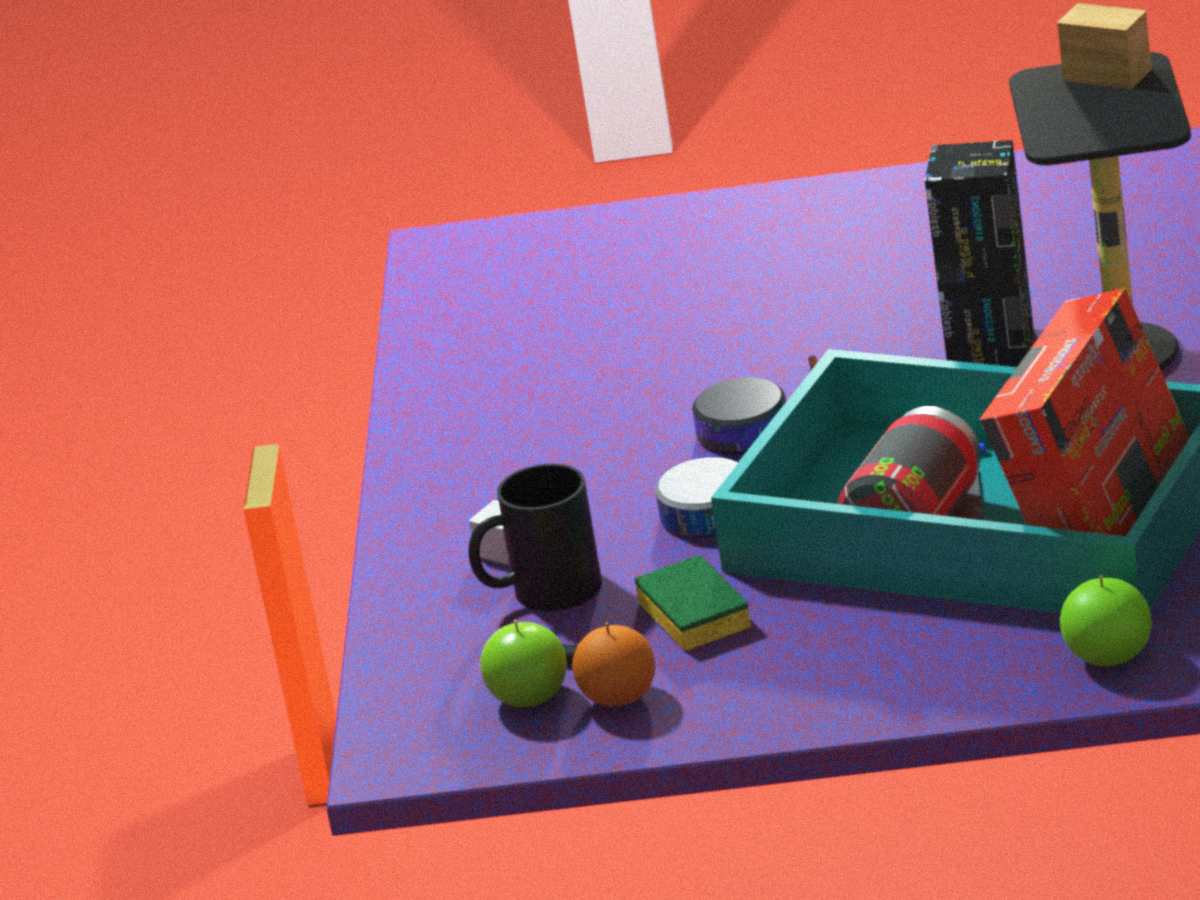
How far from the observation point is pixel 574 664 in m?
3.584

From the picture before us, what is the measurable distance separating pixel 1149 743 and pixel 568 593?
4.699ft

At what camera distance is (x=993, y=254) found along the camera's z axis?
3.940 metres

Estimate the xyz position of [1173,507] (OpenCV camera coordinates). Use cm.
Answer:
(47.6, 4.8, 363.5)

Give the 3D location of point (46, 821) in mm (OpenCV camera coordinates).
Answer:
(-655, 440, 5189)

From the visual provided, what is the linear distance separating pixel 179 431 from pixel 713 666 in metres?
2.456

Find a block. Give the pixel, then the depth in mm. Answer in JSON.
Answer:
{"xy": [1104, 45], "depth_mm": 3869}

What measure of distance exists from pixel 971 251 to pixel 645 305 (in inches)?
15.54

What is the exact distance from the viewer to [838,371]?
391.2 cm

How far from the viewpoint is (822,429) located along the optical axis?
12.783 feet

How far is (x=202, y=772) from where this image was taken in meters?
5.232

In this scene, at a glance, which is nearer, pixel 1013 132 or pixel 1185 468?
pixel 1185 468

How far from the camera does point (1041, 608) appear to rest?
3.630 m

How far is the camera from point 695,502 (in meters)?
3.798

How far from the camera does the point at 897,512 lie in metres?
3.655

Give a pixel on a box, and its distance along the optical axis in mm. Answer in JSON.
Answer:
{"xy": [979, 252], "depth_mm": 3941}

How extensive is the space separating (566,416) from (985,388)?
0.414 meters

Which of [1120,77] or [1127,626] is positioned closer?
[1127,626]

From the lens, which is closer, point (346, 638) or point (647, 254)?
point (346, 638)
